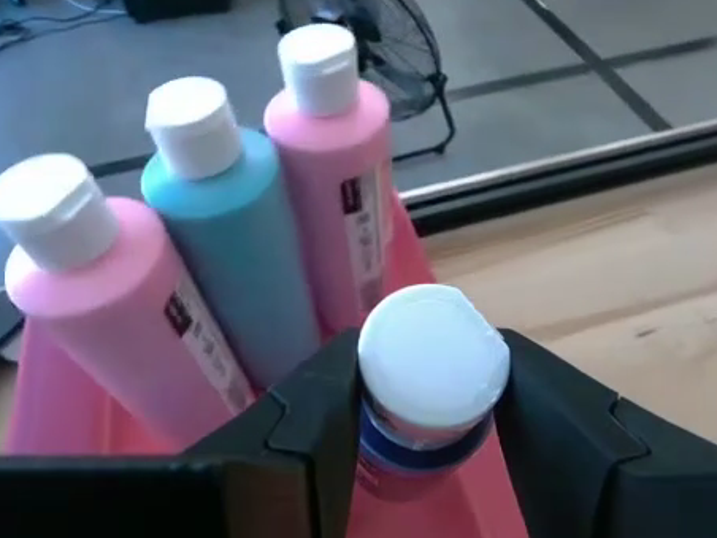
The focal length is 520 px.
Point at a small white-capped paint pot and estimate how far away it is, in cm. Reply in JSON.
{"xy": [433, 353], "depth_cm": 8.9}
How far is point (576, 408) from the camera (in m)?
0.070
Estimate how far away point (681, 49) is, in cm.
208.2
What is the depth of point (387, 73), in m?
1.533
